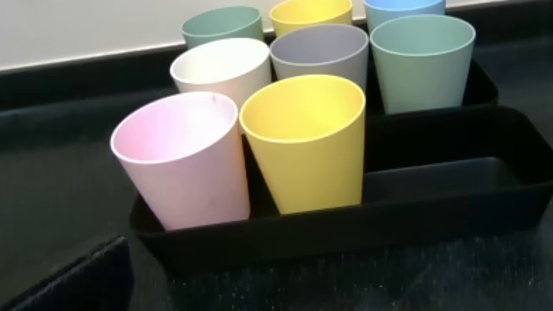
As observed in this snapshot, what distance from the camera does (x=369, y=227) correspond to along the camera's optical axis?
0.874 ft

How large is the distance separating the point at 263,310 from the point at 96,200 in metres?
0.185

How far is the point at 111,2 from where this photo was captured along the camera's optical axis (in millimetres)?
479

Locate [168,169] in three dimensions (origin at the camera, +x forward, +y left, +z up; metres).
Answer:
(0.249, 0.056, -0.007)

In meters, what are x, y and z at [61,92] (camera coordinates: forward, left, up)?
(0.525, 0.235, 0.071)

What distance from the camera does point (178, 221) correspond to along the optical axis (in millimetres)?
275

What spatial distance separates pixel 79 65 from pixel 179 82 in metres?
0.217

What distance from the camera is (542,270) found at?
24.7 cm

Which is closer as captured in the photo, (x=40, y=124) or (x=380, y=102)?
(x=380, y=102)

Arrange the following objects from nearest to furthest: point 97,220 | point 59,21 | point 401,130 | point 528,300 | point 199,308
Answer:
point 528,300, point 199,308, point 401,130, point 97,220, point 59,21

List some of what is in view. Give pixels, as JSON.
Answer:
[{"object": "tray", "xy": [488, 192]}, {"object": "yellow cup", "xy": [307, 140]}, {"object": "pink cup", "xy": [180, 158]}]

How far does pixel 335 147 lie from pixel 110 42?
35.4 cm

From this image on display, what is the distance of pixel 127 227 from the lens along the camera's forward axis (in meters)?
0.349

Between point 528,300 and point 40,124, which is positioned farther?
point 40,124

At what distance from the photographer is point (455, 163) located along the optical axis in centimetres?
32.4

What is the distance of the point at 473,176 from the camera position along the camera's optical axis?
31.2 centimetres

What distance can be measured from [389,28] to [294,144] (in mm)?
168

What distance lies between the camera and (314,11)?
434 millimetres
